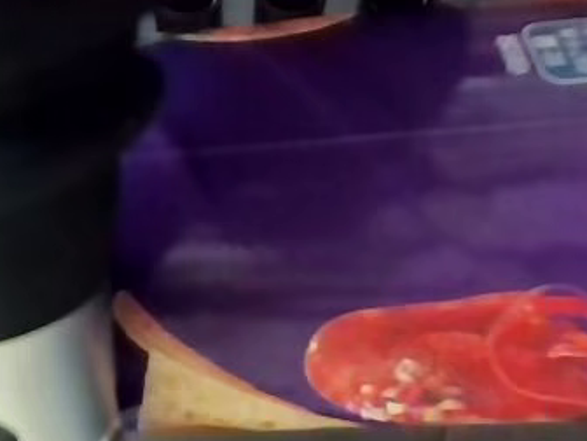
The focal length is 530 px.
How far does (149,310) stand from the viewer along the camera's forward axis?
0.258 ft

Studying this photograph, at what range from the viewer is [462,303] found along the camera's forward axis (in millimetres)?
84

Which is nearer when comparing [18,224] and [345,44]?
[18,224]

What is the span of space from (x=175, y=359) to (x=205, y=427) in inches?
0.67

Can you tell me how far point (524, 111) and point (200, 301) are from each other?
5.4cm

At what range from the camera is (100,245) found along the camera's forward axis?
61mm

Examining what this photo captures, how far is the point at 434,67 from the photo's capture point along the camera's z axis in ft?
0.278

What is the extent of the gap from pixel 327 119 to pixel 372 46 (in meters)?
0.016

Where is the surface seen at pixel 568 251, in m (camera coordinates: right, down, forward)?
(0.038, 0.004, 0.083)

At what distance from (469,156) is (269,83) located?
0.099 feet

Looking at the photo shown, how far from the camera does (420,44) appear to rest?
0.087 meters

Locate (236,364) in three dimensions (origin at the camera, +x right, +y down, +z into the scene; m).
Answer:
(-0.009, 0.023, 0.084)

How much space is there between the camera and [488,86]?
8.4cm

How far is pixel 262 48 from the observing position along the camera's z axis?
83mm

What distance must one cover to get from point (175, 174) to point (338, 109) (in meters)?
0.025

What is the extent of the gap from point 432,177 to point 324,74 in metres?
0.022

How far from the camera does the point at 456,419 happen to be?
0.092 meters

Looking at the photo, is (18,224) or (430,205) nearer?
(18,224)

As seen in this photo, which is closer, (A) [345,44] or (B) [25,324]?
(B) [25,324]

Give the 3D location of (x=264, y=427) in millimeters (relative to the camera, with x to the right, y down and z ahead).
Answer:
(-5, 36, 92)

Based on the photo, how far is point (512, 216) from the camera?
0.081 meters
